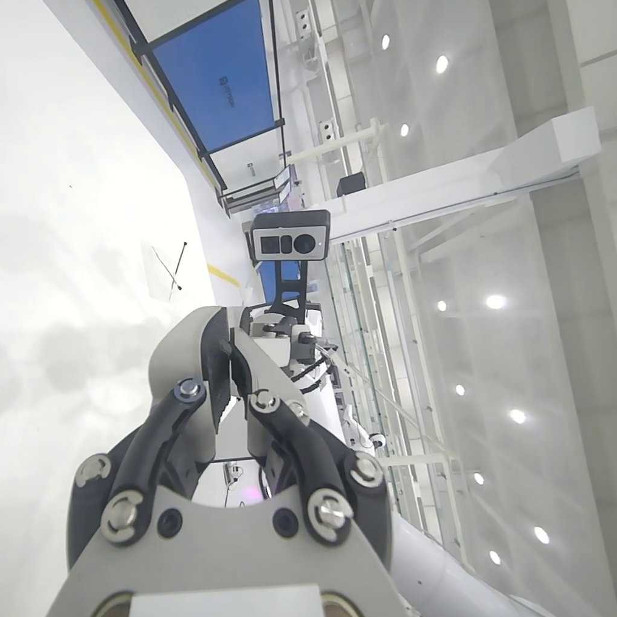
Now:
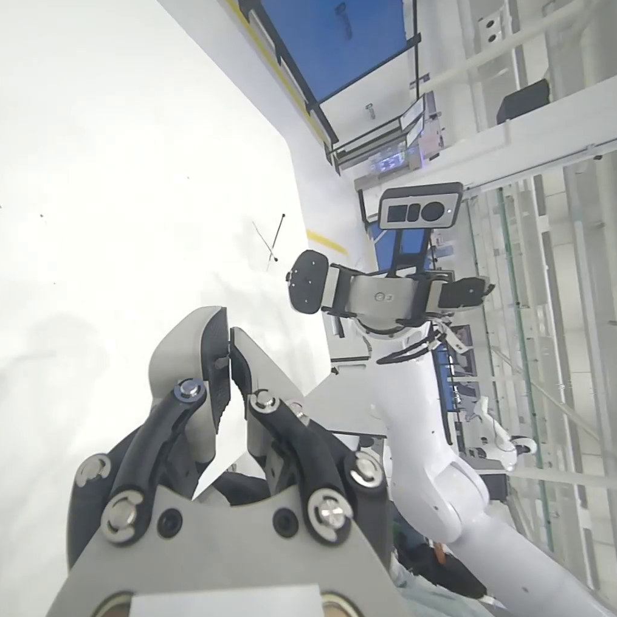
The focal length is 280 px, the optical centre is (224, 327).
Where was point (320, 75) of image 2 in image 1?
[210, 130]
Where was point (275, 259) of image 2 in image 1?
[178, 287]
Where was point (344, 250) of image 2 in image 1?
[236, 282]
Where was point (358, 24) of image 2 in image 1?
[240, 95]
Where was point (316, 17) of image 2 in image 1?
[205, 79]
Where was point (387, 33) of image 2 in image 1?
[260, 111]
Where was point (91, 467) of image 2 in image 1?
on the gripper
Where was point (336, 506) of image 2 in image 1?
on the gripper
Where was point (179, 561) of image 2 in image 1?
on the gripper
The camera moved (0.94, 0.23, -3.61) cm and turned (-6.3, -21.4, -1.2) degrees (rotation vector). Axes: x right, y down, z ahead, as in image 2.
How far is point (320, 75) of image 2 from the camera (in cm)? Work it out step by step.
Match in image 1: (210, 130)
Lens distortion: too large to triangulate
Depth ≈ 243.6 cm
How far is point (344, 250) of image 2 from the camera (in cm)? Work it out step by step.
Match in image 1: (236, 282)
Lens distortion: small
Corrected for the turn = (236, 282) rotated by (6.3, 21.4, 1.2) degrees = (351, 245)
Shift in x = 351 - 344 = 7 px, too small to triangulate
Depth ≈ 323.7 cm
